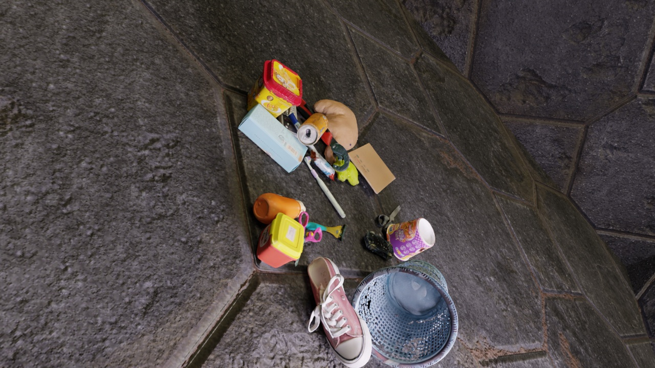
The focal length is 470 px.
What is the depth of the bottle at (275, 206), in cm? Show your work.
Opposite edges: (253, 214), (303, 203)
True size ~ 11.3 cm
Size in the image = sqrt((303 - 253)**2 + (214 - 203)**2) = 51 px
Depth = focal length * true size / size in the image = 470 * 11.3 / 51 = 104.1 cm
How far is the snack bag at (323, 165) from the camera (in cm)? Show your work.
Opposite edges: (309, 148), (334, 176)
True size ~ 10.0 cm
Size in the image = sqrt((334 - 309)**2 + (176 - 148)**2) = 38 px
Depth = focal length * true size / size in the image = 470 * 10.0 / 38 = 123.7 cm
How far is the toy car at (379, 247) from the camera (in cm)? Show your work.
Opposite edges: (363, 238), (393, 254)
True size ~ 9.1 cm
Size in the image = sqrt((393 - 363)**2 + (254 - 238)**2) = 34 px
Depth = focal length * true size / size in the image = 470 * 9.1 / 34 = 125.8 cm
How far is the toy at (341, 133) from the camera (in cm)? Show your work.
Opposite edges: (318, 100), (332, 162)
True size ~ 18.8 cm
Size in the image = sqrt((332 - 318)**2 + (162 - 100)**2) = 64 px
Depth = focal length * true size / size in the image = 470 * 18.8 / 64 = 138.1 cm
